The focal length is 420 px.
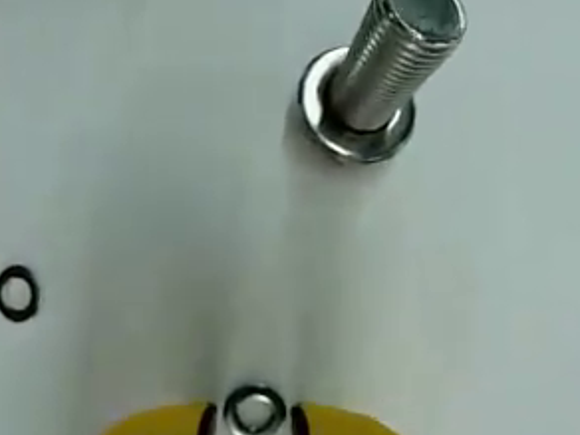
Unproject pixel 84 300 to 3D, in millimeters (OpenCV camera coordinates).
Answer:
(-64, 27, 120)

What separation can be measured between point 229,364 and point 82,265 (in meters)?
0.06

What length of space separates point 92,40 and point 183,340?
0.359 feet

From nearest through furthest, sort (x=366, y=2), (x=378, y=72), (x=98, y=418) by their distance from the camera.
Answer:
(x=378, y=72) → (x=98, y=418) → (x=366, y=2)

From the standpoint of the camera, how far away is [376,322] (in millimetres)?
129

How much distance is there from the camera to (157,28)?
133 millimetres

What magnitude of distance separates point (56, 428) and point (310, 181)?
0.12m

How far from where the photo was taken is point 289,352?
125 mm

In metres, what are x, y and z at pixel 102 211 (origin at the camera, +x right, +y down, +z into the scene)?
(-0.059, -0.002, 0.124)

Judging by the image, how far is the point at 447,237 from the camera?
13.6cm

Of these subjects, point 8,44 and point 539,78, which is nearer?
point 8,44

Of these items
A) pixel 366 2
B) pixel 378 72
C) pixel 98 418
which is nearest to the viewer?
pixel 378 72

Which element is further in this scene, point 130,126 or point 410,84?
point 130,126

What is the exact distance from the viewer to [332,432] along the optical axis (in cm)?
8.8

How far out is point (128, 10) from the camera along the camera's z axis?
13.3 centimetres

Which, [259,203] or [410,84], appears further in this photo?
[259,203]

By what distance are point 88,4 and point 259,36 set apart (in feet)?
0.22

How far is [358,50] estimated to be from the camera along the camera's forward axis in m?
0.09

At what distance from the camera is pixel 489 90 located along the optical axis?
145 millimetres

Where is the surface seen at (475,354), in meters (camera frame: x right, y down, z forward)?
(0.066, 0.047, 0.132)

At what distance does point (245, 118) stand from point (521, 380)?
13.8cm

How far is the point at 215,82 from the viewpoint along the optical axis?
0.13m

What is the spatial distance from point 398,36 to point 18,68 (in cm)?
13.3
